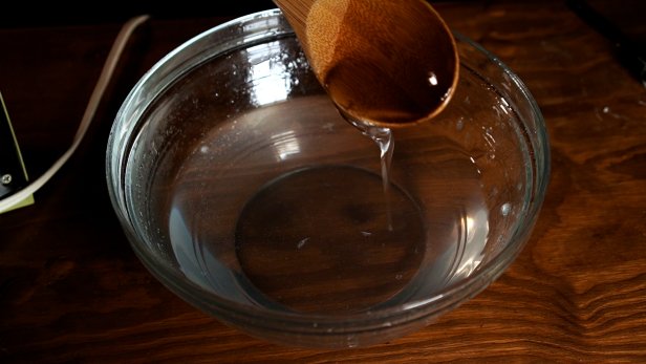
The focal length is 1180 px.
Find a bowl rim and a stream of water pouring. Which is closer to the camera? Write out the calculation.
Bowl rim: at (329, 320), depth: about 51.7 cm
Stream of water pouring: at (385, 158), depth: about 67.1 cm
Comparison: 51.7 < 67.1
Closer: bowl rim
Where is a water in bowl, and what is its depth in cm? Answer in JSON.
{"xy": [323, 214], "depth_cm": 64.9}
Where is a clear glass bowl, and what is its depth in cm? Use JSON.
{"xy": [318, 189], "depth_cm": 66.6}
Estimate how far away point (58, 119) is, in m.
0.69
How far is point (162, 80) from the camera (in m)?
0.66
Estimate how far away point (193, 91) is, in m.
0.68
